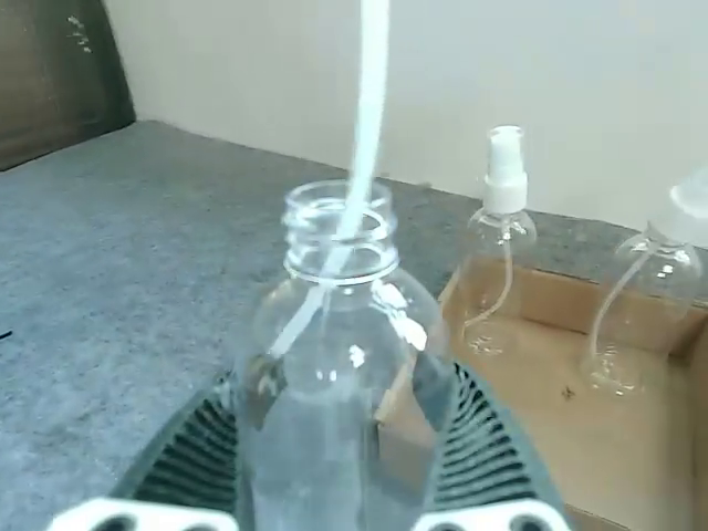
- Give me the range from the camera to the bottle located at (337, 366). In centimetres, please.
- 9.1 centimetres
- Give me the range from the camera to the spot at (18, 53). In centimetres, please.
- 61.5 centimetres
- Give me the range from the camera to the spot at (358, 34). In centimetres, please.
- 48.2 centimetres
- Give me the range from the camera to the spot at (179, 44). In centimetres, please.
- 61.8 centimetres
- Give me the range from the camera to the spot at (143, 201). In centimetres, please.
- 51.5 centimetres
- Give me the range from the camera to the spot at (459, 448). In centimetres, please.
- 9.5 centimetres
